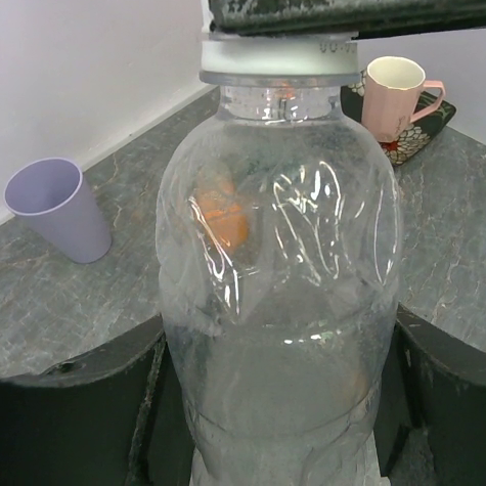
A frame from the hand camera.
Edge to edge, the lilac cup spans 0.081m.
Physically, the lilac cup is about 0.139m in length.
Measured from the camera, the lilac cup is 0.499m away.
